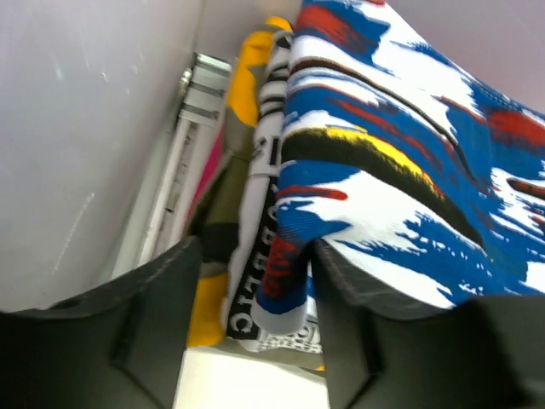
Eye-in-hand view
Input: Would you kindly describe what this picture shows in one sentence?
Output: A dark two-fingered gripper is closing on a blue, white, red and yellow patterned cloth, with other folded fabrics beside it and a pale grey surface on the left.
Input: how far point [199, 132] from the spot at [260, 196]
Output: Approx. 18.9 centimeters.
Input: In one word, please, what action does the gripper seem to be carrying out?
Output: Grasping
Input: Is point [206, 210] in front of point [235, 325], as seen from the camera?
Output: No.
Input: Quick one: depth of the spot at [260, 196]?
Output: Approx. 17.3 centimeters.
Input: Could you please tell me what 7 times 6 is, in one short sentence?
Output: Seven times six is 42.
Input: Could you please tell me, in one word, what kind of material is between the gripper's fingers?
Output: Fabric
